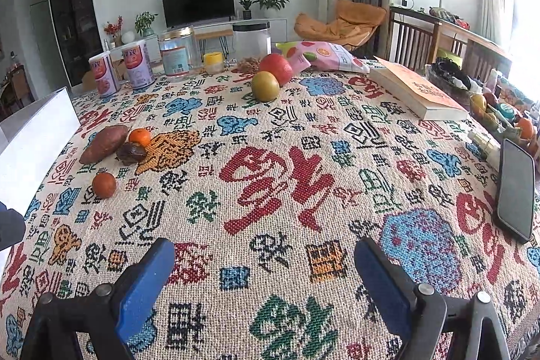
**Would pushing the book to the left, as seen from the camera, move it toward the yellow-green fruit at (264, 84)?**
yes

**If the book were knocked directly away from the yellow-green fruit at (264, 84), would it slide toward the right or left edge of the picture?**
right

